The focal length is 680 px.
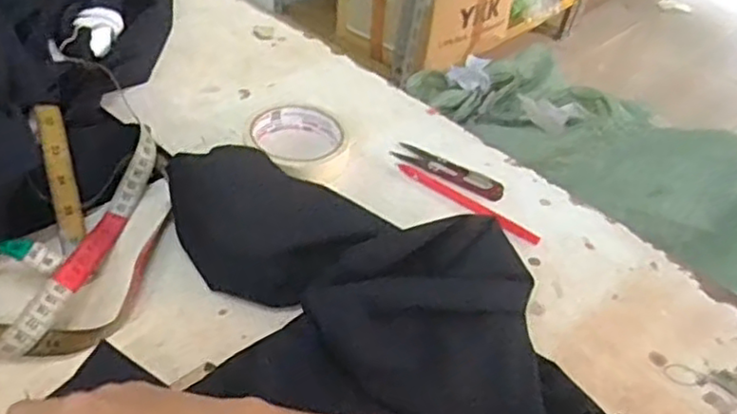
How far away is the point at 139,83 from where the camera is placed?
2.139ft

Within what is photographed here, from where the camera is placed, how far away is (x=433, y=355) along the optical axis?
1.408ft

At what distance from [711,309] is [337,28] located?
4.888ft

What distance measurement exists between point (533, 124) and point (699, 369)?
347 millimetres

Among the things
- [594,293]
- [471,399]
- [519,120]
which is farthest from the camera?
[519,120]

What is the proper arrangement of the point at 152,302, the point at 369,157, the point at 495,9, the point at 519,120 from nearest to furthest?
the point at 152,302 < the point at 369,157 < the point at 519,120 < the point at 495,9

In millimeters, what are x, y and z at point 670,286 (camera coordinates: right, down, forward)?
(232, 61, 525)

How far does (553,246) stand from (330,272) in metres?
0.19

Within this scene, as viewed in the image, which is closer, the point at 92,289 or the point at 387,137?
the point at 92,289

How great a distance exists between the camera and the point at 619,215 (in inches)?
27.18

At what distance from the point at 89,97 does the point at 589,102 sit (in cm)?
50.2

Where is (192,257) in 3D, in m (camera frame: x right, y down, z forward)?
(-0.125, 0.036, 0.487)

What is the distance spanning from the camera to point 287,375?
413mm

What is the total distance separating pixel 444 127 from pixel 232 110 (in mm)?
202

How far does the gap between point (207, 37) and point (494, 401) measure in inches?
19.52

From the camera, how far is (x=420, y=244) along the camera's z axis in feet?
1.55

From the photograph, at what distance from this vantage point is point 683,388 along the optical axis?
0.46 m

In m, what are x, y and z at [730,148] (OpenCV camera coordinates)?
(0.358, -0.058, 0.675)

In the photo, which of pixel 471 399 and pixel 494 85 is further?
pixel 494 85

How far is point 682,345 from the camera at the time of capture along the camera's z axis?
481mm

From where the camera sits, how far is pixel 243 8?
0.79 meters

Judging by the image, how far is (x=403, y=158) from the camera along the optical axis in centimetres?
61.2

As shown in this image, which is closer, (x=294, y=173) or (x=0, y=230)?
(x=0, y=230)
